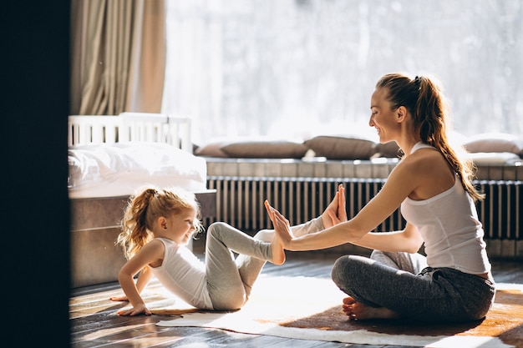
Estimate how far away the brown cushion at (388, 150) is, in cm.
485.5
